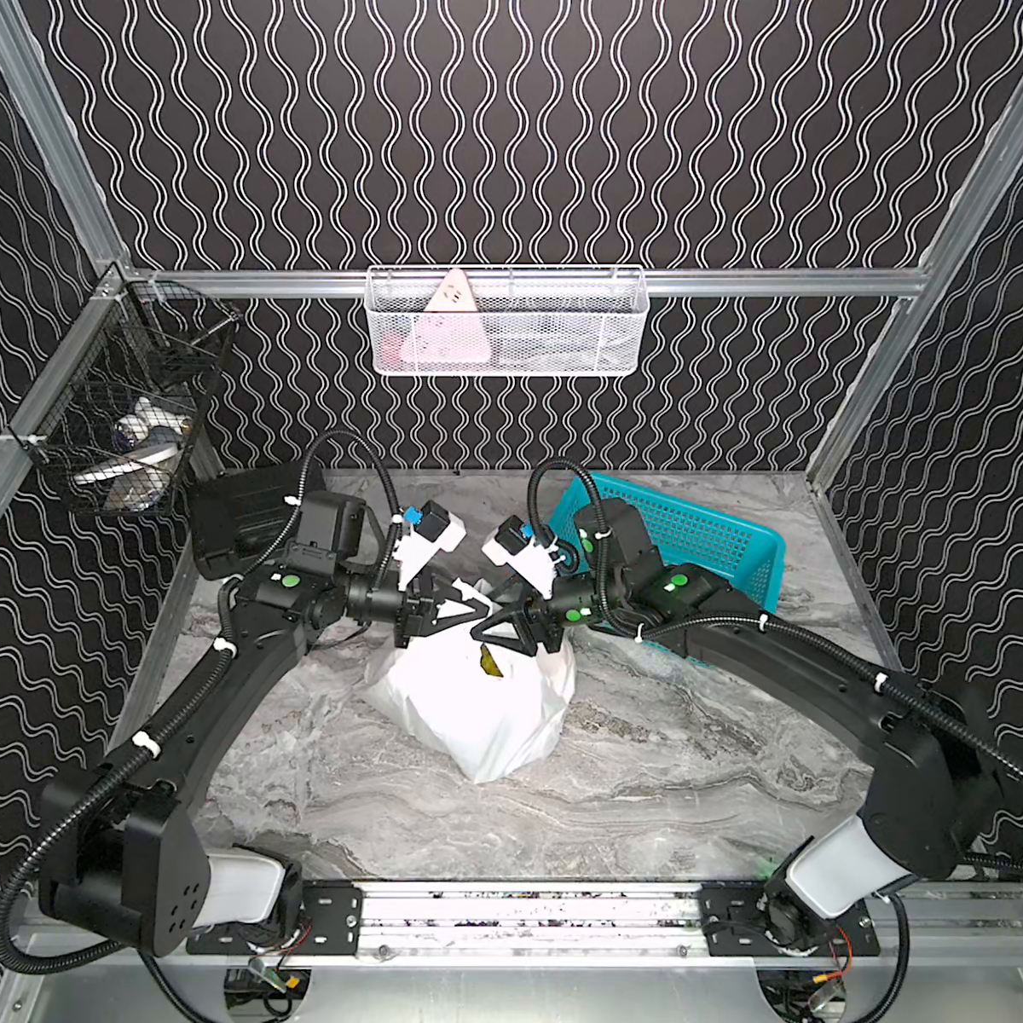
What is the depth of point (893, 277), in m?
0.955
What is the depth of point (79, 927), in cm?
43.3
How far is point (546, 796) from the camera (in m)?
0.859
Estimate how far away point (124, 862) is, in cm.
40.8
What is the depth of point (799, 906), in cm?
65.6
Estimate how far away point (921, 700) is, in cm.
46.9
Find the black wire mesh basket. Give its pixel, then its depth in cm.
(117, 424), 85.8 cm
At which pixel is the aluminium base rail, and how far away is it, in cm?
(401, 925), 77.0 cm
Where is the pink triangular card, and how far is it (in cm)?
(450, 328), 90.5 cm
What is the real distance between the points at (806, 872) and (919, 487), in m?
0.640
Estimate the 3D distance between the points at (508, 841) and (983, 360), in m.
0.896
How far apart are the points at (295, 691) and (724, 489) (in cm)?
85.1
